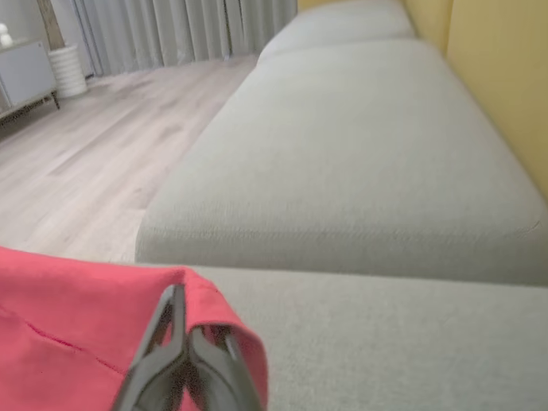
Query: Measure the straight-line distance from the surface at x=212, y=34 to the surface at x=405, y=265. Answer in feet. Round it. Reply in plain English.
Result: approx 11 ft
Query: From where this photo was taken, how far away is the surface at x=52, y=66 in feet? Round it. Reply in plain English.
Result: Close to 10 ft.
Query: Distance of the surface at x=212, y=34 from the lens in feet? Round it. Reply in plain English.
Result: About 12 ft.
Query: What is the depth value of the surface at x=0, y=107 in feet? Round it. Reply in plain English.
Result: 8 ft or so.
